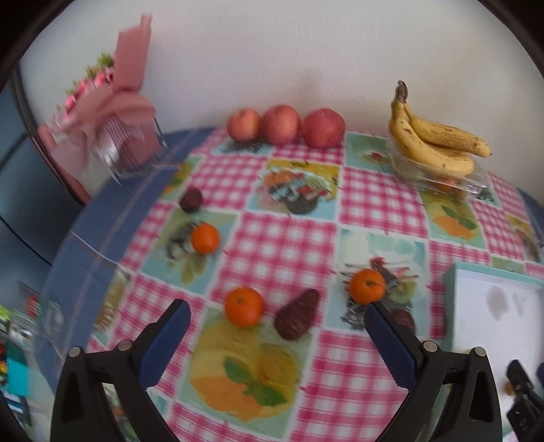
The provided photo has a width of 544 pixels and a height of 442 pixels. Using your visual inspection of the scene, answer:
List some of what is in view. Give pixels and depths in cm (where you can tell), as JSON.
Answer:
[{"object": "checkered tablecloth", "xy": [282, 245], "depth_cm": 23.9}, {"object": "tangerine", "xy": [205, 239], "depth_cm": 22.6}, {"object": "dark oblong fruit", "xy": [296, 319], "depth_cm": 16.7}, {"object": "clear plastic container", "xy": [476, 184]}]

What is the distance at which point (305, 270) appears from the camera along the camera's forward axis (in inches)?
8.64

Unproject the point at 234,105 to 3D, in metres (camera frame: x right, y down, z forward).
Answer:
(-0.092, -0.298, 0.391)

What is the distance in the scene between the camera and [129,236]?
0.921 ft

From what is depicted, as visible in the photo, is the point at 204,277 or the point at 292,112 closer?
the point at 204,277

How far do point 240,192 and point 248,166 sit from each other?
5.9 cm

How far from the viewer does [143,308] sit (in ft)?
0.693

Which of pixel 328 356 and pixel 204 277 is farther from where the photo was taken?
pixel 204 277

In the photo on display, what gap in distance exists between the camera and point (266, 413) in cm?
14.2

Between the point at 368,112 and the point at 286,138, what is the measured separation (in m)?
0.179

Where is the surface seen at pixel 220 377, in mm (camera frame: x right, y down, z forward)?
(-53, 134, 165)

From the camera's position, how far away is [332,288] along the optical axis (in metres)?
0.205

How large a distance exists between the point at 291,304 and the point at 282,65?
0.408 meters

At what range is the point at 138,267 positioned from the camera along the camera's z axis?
0.805 feet

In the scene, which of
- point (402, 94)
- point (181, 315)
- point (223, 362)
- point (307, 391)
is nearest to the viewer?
point (181, 315)

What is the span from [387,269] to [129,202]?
44.1 centimetres

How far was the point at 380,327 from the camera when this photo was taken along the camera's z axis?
0.280 feet

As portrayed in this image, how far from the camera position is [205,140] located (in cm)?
40.8
